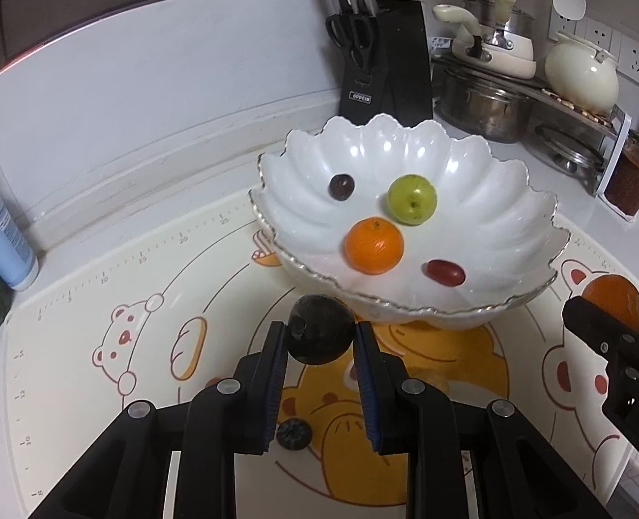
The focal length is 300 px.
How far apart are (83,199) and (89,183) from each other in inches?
0.91

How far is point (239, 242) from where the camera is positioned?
0.29 meters

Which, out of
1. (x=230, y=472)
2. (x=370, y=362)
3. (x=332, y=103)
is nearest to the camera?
(x=230, y=472)

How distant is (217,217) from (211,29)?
0.821 feet

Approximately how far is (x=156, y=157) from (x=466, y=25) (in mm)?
508

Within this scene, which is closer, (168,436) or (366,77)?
(168,436)

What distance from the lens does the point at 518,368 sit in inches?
7.41

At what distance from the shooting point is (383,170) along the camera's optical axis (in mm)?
340

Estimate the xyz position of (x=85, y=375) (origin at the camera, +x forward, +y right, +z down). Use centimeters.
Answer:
(18.4, -19.7, 9.9)

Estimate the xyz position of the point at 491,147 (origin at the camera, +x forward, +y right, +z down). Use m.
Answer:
(0.459, 0.314, -0.202)

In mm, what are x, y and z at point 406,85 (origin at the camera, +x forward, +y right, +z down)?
(391, 133, -263)

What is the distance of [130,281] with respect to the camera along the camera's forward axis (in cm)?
25.5

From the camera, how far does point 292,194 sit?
0.29 meters

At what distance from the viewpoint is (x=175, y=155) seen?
0.35 m

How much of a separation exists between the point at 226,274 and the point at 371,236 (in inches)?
5.16

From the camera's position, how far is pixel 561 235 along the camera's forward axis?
0.19 metres

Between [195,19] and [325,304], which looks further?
[195,19]

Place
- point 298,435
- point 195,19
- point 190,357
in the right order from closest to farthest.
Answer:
point 298,435, point 190,357, point 195,19

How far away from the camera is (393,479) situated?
0.475 ft

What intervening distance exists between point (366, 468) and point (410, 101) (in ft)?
1.57

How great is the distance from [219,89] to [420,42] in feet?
0.99

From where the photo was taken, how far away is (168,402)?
0.588 ft
